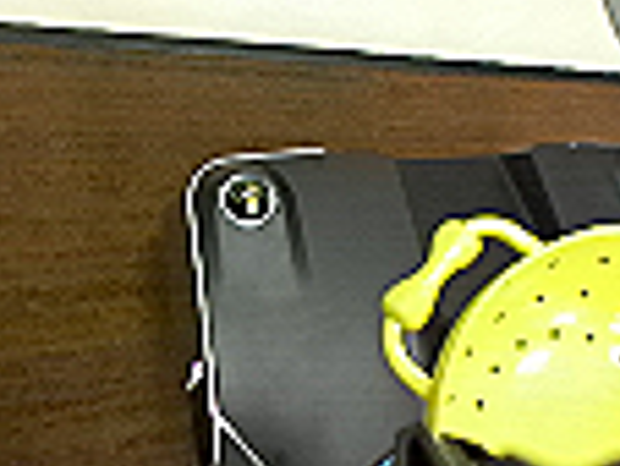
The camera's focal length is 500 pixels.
* **3D distance between point (606, 178) and point (315, 364):** 18.3 inches
* **point (222, 189) camera depth:** 19.3 inches
* **point (513, 205) range from camera:** 24.7 inches
